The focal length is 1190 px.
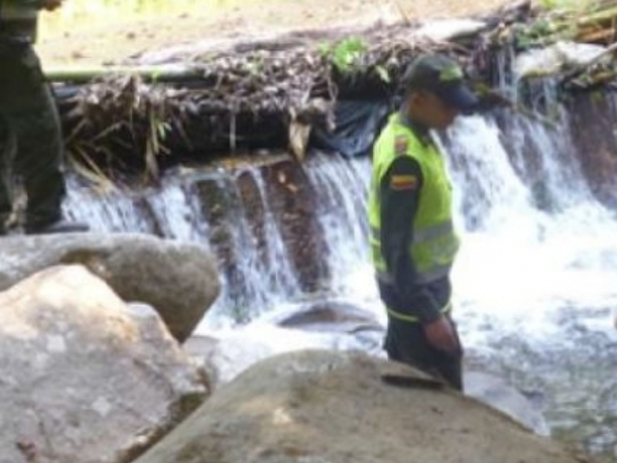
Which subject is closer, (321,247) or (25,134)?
(25,134)

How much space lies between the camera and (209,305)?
19.7 feet

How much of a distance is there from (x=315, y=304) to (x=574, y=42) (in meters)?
3.64

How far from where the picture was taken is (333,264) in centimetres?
806

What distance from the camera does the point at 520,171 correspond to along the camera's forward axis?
29.7 feet

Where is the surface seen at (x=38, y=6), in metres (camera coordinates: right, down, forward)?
(-1.29, -1.08, 5.75)

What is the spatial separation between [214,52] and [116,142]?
1.14m

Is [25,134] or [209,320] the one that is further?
[209,320]

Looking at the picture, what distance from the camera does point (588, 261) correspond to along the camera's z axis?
813cm

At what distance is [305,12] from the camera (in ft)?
38.7

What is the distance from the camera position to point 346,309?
24.1ft

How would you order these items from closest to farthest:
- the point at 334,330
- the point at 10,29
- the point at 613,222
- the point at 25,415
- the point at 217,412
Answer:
1. the point at 217,412
2. the point at 25,415
3. the point at 10,29
4. the point at 334,330
5. the point at 613,222

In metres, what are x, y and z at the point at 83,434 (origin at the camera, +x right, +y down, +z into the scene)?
(-0.73, 0.66, 3.93)

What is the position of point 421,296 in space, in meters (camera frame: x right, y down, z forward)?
(0.41, 0.24, 4.29)

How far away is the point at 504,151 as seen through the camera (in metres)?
9.03

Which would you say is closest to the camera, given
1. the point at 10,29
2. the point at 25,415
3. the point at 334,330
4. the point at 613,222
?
the point at 25,415

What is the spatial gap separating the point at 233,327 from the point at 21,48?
235 cm

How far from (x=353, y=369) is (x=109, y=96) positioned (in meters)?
4.70

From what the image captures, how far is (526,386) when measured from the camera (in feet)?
20.9

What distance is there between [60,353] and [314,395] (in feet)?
4.23

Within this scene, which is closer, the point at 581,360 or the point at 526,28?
the point at 581,360

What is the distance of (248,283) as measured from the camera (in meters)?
7.76

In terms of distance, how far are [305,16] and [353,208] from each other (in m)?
3.79
